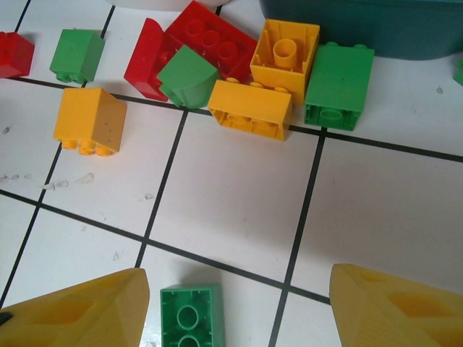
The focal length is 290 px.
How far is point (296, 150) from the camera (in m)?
0.188
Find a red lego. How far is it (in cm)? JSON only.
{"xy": [17, 50], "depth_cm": 24.7}
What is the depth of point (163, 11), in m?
0.236
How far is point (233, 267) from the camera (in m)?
0.182
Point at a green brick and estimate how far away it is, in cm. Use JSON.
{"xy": [341, 71], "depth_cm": 16.0}
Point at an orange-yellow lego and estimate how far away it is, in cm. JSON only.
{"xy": [92, 115], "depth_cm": 19.3}
